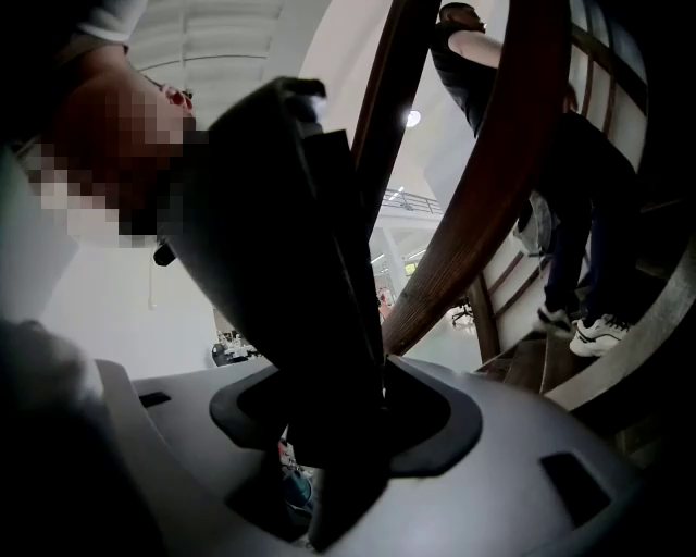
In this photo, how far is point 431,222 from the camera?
4.134 m

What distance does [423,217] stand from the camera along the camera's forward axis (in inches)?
159.62

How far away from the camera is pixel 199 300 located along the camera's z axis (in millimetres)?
2116

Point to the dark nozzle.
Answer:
(283,250)

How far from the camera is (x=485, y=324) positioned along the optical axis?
43.55 inches

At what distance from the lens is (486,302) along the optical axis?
3.657 ft

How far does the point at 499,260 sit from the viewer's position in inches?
39.94

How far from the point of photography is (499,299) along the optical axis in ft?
3.429

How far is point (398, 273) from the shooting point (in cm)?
338.0

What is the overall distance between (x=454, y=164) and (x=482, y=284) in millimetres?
1118

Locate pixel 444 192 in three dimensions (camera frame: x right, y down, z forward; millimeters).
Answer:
(951, -828, 1366)

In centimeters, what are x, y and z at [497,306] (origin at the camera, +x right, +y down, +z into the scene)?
(124.5, 24.7, 106.7)
